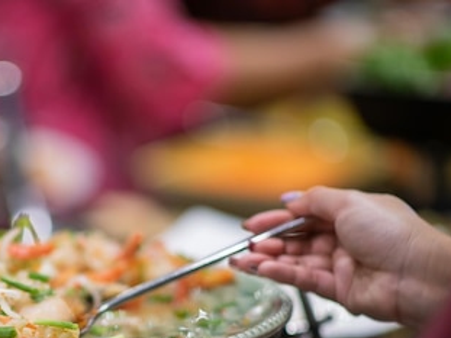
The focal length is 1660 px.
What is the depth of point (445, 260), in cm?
106.1
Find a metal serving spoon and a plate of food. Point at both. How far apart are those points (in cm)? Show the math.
Metal serving spoon: at (190, 269), depth ≈ 112.5 cm
Plate of food: at (13, 309), depth ≈ 110.5 cm
Offset in the image plane ≈ 12.3 cm
Depth offset = 112.5 − 110.5 = 2.0 cm
Total distance = √(offset in the image plane² + depth offset²) = √(12.3² + 2.0²) = 12.5 cm
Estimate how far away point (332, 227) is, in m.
1.142
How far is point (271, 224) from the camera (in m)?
1.164
